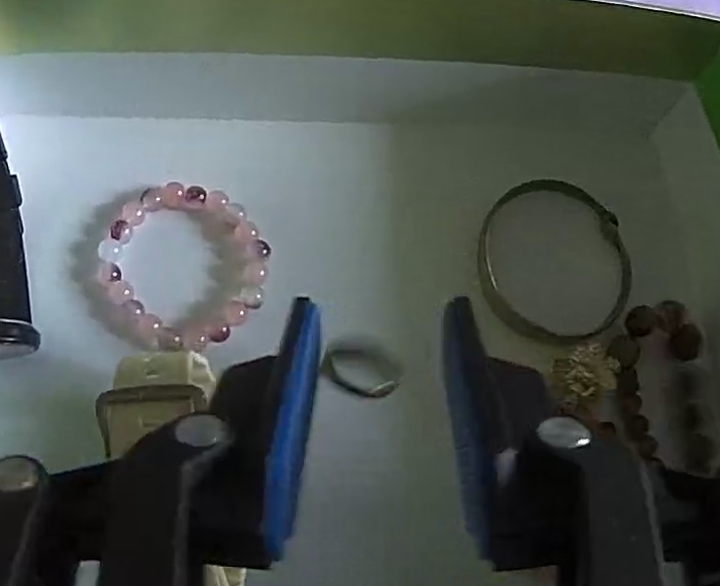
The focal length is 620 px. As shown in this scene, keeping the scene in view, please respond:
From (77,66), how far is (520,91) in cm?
15.5

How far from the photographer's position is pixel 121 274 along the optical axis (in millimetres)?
193

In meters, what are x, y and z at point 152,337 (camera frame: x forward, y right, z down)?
(0.188, -0.064, 0.016)

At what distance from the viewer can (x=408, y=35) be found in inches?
7.00

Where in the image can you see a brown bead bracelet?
[664,386]

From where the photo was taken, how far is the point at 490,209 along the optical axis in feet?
0.701

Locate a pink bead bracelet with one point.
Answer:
[177,265]

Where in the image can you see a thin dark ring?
(364, 368)

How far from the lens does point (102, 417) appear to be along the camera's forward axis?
12.7cm

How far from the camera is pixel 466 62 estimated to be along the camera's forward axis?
191 mm

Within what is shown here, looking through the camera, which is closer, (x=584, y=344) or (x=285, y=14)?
(x=285, y=14)

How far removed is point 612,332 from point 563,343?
0.020 metres

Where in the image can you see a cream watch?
[157, 406]

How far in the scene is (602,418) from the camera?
194 mm

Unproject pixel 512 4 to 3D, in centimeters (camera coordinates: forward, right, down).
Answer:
(16.6, 4.6, -8.4)

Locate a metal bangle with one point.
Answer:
[553,270]

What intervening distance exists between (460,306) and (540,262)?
10.3 cm

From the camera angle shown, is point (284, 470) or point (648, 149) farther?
point (648, 149)

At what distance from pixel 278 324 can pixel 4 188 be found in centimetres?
9.9

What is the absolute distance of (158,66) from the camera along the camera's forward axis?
0.185 m

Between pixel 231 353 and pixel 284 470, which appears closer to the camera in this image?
pixel 284 470

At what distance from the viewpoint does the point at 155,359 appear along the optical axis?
0.471 feet
